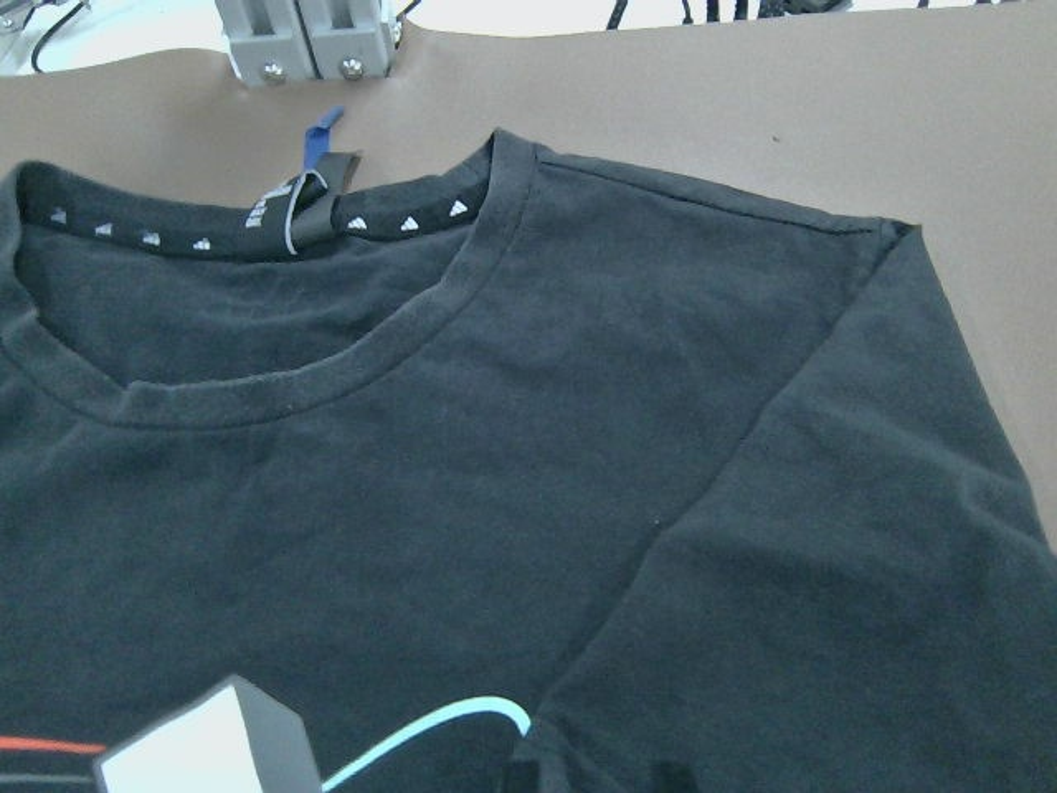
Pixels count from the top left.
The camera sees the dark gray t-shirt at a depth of 22.7 cm.
